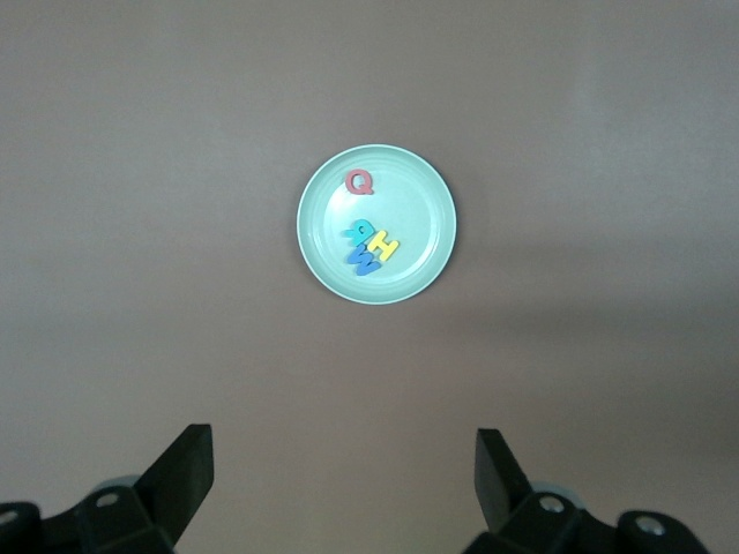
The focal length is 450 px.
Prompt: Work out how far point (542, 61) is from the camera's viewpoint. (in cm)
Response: 54.3 cm

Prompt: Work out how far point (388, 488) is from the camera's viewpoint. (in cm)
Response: 64.9 cm

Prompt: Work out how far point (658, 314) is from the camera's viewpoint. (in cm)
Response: 58.9 cm

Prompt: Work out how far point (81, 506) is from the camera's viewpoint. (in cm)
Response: 10.3 cm

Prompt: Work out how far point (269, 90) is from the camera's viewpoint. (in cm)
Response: 56.4 cm

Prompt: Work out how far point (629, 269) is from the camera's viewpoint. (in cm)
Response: 58.1 cm

